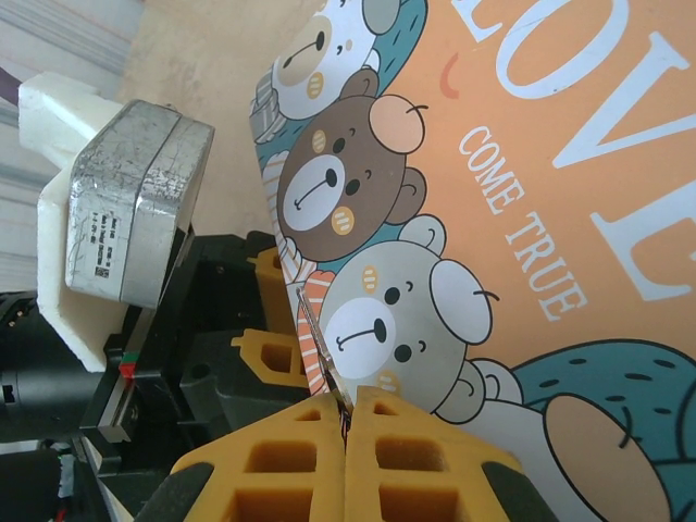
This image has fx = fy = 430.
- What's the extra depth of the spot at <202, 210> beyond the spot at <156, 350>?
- 20.2 cm.
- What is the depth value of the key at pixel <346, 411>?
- 8.2 cm.
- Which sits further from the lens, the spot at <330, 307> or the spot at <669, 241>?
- The spot at <330, 307>.
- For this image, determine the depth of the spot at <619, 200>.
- 7.6 cm.
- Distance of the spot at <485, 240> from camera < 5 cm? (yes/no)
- No.
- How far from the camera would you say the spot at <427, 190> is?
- 10.3 cm.
